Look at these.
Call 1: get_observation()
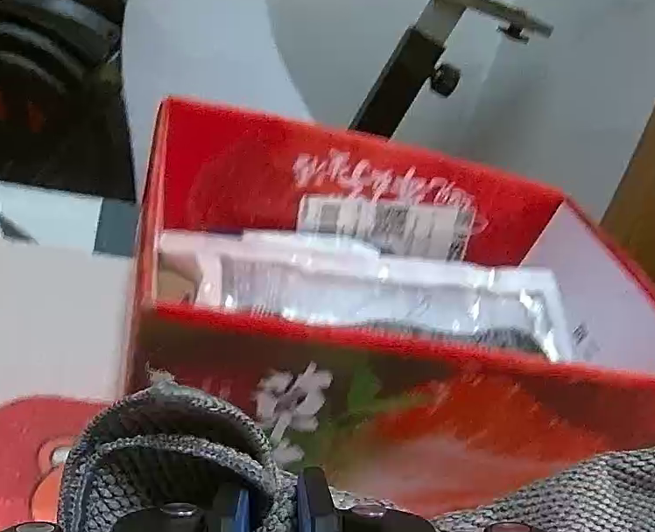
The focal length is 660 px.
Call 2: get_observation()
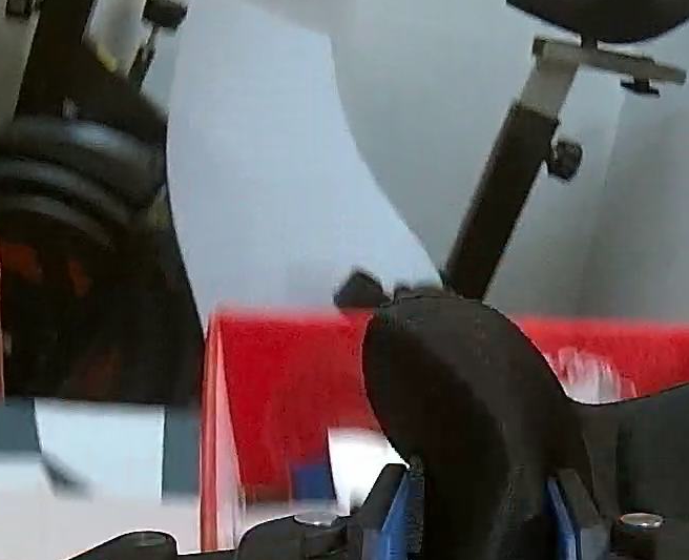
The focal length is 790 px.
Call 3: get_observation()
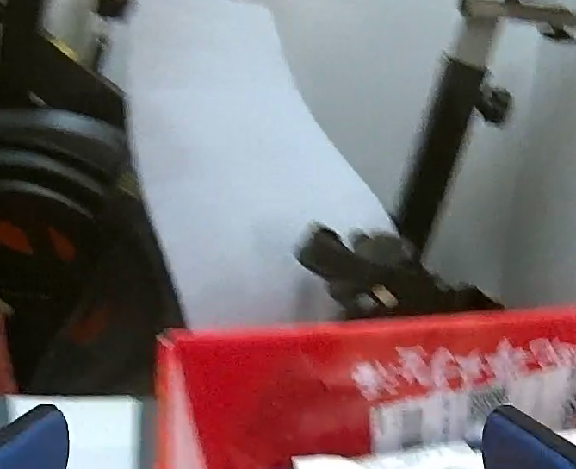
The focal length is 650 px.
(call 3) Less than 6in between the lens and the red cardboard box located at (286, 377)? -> no
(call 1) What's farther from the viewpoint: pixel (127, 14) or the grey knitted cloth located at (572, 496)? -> pixel (127, 14)
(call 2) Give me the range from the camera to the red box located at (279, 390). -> roughly 15.9in
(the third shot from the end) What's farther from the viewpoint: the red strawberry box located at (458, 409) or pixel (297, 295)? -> pixel (297, 295)
